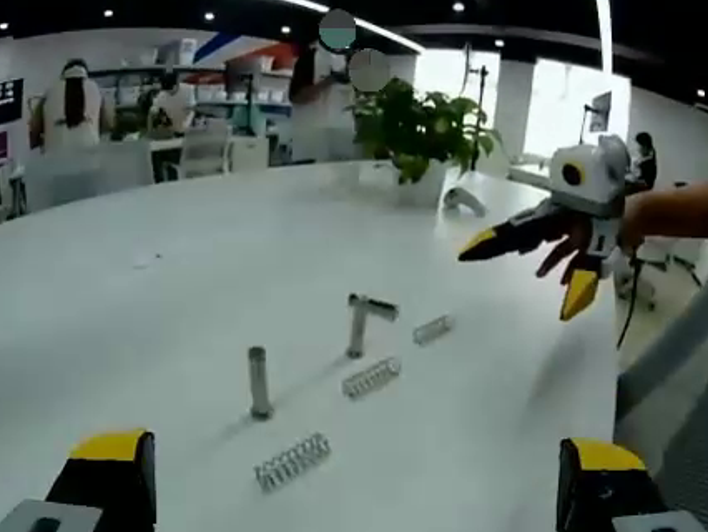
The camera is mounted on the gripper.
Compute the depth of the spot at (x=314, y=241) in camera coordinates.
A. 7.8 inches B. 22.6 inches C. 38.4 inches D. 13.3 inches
B. 22.6 inches

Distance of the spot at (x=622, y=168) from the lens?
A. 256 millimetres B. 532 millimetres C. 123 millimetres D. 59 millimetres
A. 256 millimetres

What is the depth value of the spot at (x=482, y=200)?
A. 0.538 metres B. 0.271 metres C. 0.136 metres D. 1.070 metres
D. 1.070 metres

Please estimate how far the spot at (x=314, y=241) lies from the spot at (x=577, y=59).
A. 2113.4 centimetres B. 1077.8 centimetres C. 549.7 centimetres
C. 549.7 centimetres

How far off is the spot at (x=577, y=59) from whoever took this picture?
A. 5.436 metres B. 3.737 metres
B. 3.737 metres

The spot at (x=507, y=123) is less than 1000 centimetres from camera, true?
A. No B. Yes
B. Yes

